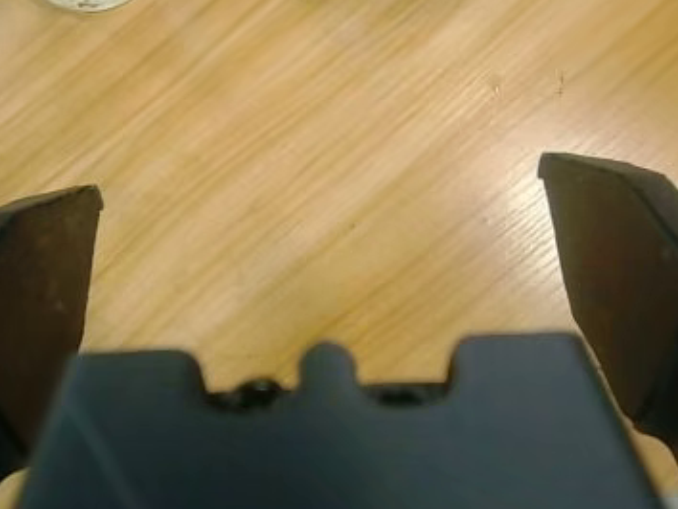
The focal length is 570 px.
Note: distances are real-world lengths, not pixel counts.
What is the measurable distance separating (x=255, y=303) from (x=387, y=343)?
5.6cm

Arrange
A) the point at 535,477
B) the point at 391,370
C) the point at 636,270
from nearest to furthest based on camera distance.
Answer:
the point at 535,477 < the point at 636,270 < the point at 391,370

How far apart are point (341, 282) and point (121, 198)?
9.9 centimetres

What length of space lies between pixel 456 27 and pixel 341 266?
0.367ft

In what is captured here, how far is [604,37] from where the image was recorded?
0.774 feet

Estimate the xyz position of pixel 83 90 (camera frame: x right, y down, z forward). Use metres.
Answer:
(-0.110, -0.070, 0.238)

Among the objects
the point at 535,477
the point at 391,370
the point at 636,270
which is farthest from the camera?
the point at 391,370

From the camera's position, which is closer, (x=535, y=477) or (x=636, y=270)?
(x=535, y=477)

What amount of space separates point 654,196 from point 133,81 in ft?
0.699

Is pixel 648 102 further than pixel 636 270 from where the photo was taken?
Yes

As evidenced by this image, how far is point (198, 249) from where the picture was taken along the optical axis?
0.233 m

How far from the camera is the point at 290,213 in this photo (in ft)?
0.766

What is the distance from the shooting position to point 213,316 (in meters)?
0.231

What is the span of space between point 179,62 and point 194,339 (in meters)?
0.118

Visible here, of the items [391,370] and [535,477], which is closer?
[535,477]

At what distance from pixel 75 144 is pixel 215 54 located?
0.233ft

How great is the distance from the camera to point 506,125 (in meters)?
0.234

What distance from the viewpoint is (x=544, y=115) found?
23.4 cm

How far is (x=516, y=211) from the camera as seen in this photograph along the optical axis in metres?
0.232

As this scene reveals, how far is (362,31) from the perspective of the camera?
23.8cm

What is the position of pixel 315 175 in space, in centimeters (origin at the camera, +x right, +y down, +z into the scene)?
(-1.0, -3.3, 23.4)

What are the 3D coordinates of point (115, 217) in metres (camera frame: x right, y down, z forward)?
(-0.094, -0.016, 0.235)

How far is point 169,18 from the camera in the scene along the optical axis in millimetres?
240
